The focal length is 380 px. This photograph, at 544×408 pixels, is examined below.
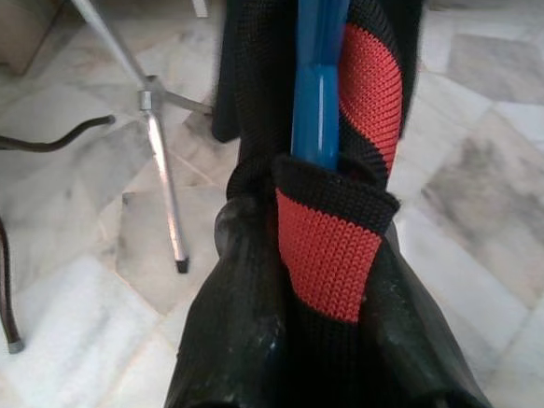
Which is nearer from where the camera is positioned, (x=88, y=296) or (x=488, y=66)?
(x=88, y=296)

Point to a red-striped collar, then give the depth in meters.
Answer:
[332, 255], 0.056 meters

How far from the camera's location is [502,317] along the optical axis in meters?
0.71

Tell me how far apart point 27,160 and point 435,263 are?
3.288 feet

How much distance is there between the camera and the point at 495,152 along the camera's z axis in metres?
0.88

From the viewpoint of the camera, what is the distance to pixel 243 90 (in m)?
0.09

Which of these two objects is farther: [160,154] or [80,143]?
[80,143]

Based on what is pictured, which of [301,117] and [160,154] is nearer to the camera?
[301,117]

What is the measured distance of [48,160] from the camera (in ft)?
3.10

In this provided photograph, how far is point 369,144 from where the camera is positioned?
6.7 centimetres

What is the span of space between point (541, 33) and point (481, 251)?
2.342 feet

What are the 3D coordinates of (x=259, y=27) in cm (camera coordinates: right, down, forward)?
(-0.3, -3.7, 7.8)

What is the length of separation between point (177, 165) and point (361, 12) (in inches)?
34.48

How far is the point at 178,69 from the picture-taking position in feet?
3.43

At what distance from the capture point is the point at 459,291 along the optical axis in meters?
0.74

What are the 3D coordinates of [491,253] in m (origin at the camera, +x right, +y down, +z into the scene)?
(0.452, 0.102, 0.774)

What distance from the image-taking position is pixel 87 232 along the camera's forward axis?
2.766ft

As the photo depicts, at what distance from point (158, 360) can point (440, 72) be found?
97.8cm
